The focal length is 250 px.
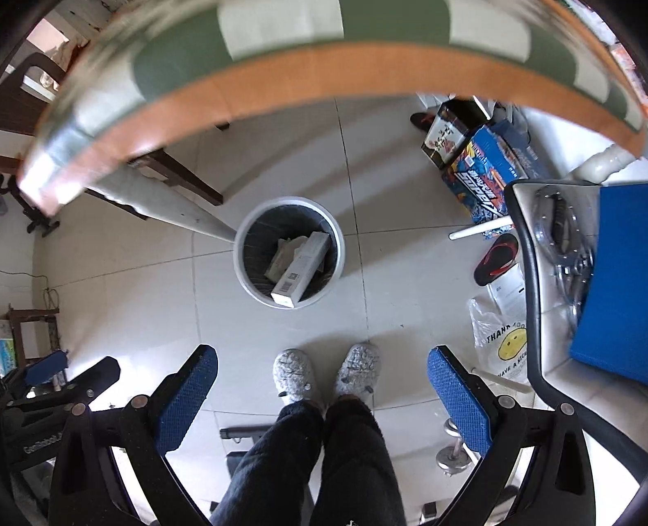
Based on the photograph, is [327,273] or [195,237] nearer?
[327,273]

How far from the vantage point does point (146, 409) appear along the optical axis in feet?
0.190

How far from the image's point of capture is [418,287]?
2.572ft

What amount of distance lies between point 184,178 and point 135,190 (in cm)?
32.6

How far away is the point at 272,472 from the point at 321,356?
460 millimetres

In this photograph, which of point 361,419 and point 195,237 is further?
point 195,237

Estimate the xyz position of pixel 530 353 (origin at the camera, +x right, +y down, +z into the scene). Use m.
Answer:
(0.421, 0.177, 0.360)

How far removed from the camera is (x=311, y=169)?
0.859 meters

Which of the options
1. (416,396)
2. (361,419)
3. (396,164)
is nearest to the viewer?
(361,419)

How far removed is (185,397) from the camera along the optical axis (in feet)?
0.244

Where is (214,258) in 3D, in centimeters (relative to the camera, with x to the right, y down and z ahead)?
(-39.1, -1.8, 85.0)

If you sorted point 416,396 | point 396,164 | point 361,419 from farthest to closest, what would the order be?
point 396,164 > point 416,396 > point 361,419

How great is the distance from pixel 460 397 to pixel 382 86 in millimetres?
187

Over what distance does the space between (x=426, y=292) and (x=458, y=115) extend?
57.0 centimetres

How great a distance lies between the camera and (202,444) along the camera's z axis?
77.0 cm

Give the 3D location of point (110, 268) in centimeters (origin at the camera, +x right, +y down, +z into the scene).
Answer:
(-102.9, 1.0, 89.3)

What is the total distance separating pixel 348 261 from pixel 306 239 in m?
0.206

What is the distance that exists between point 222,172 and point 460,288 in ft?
3.199

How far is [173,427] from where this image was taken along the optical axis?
0.202ft

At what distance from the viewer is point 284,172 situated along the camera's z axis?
0.866 m

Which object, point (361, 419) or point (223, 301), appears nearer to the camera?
point (361, 419)

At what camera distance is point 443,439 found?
70.8 centimetres

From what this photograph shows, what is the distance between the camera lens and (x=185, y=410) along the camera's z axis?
2.82 inches
